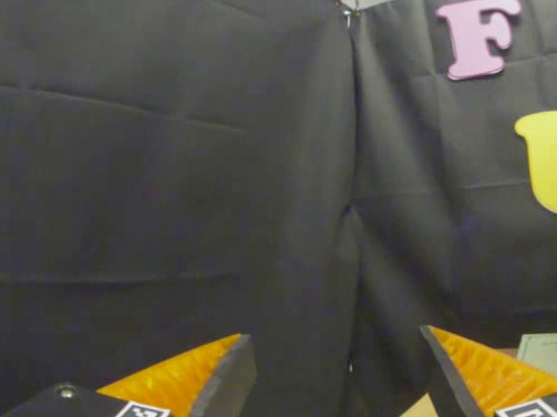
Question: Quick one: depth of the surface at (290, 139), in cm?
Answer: 98.4cm

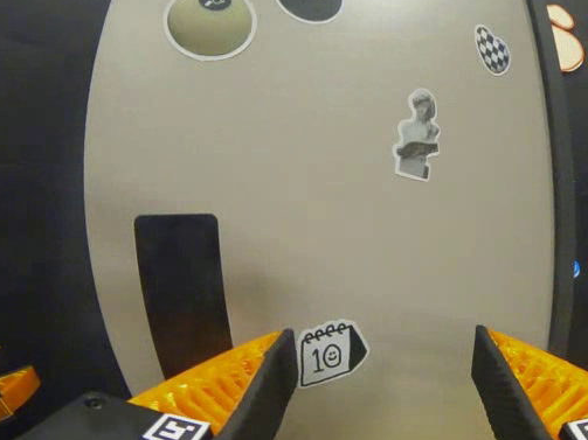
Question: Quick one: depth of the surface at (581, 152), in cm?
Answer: 60.2cm

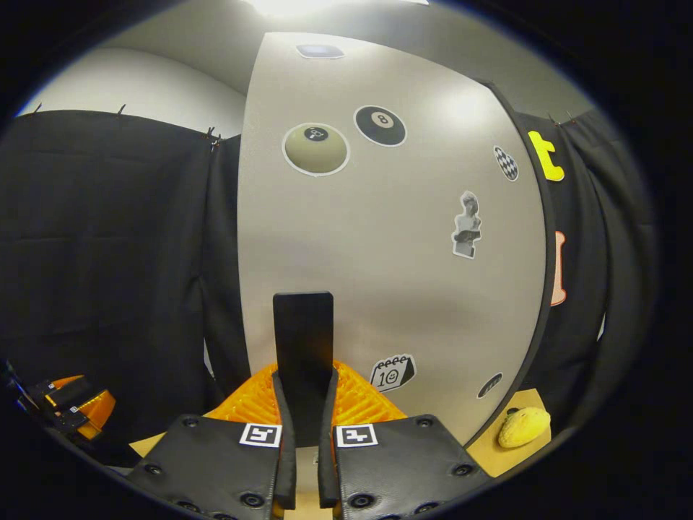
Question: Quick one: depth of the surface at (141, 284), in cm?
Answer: 53.2cm

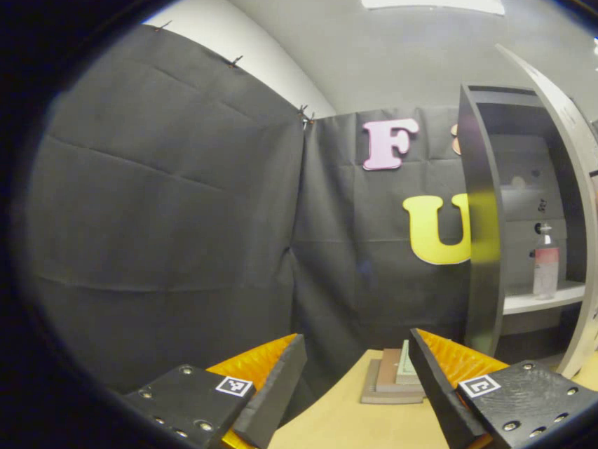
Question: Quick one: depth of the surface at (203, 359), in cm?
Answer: 60.1cm

